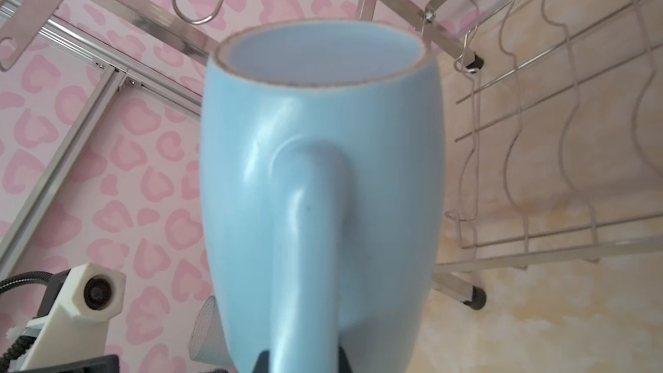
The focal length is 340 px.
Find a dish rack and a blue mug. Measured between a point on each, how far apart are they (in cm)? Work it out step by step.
Dish rack: at (618, 130), depth ≈ 22.3 cm
Blue mug: at (323, 119), depth ≈ 6.8 cm
Difference across the image ≈ 20.5 cm
Depth difference = 22.3 − 6.8 = 15.5 cm
Total distance = √(difference across the image² + depth difference²) = √(20.5² + 15.5²) = 25.7 cm
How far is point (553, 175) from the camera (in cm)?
24.9
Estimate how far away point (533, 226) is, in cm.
24.7
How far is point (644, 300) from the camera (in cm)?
18.0
